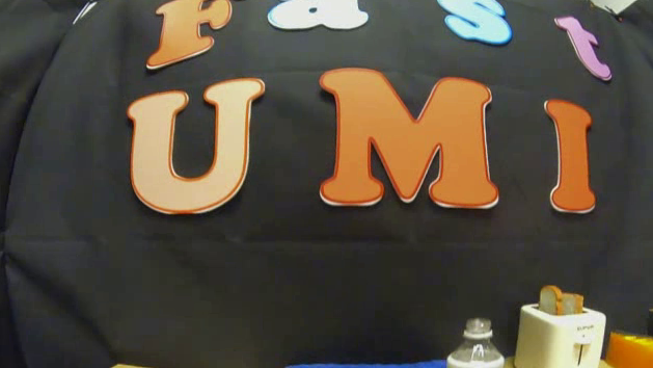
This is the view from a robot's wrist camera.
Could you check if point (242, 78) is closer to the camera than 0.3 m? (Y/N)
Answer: N.
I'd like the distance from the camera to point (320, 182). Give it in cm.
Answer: 64.5 cm.
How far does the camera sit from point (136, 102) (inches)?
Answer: Its depth is about 25.9 in.
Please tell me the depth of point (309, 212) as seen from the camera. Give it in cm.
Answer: Close to 63.6 cm.
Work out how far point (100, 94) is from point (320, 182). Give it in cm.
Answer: Somewhere around 58.2 cm.
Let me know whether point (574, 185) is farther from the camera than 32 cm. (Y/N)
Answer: Y.
